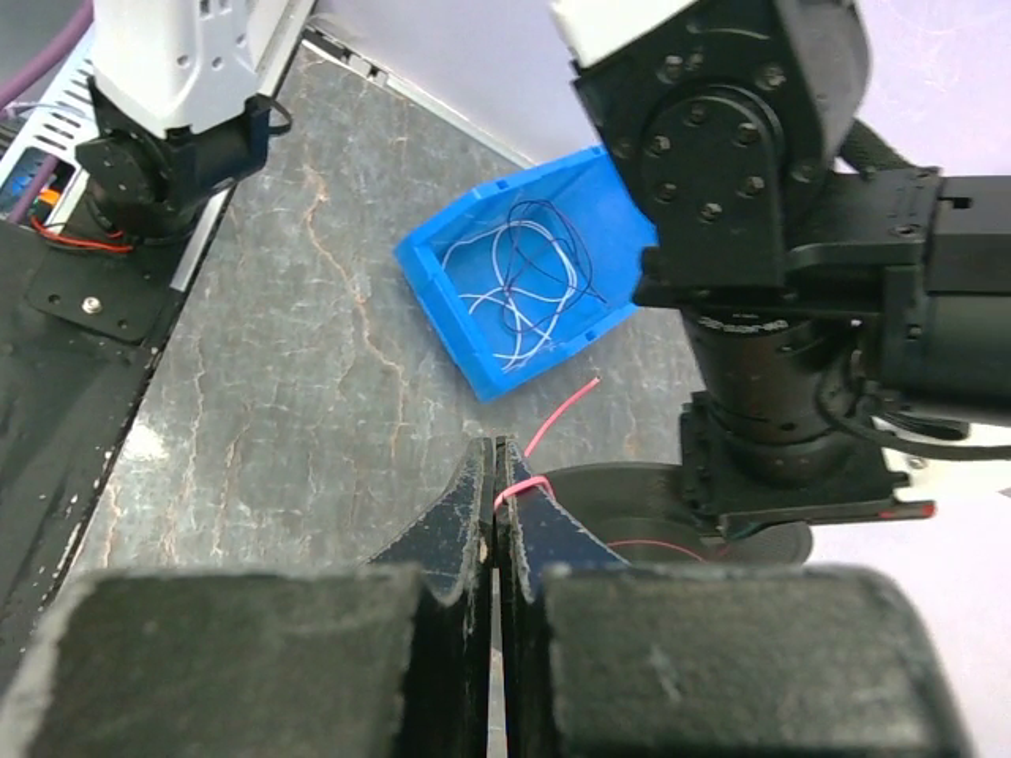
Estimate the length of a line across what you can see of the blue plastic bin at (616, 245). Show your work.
True size ≈ 14.9 cm
Opposite edges: (485, 185), (585, 344)
Size in the image = √((585 - 485)² + (344 - 185)²) = 188 px
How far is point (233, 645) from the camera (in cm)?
3.1
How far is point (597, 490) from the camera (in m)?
0.336
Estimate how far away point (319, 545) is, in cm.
44.9
